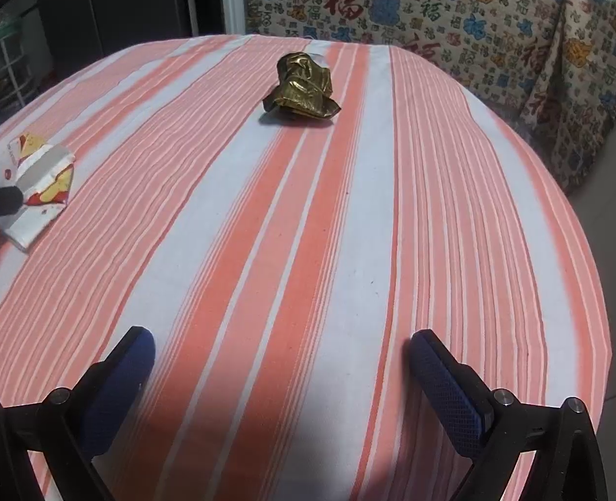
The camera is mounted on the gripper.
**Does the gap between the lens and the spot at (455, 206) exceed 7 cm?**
yes

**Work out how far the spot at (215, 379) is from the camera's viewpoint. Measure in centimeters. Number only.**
10.0

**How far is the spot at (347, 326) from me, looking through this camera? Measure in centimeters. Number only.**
11.6

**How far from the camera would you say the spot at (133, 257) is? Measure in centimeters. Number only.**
12.7

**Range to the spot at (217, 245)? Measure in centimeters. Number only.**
13.5

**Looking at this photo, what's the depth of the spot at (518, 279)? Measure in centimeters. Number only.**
13.0

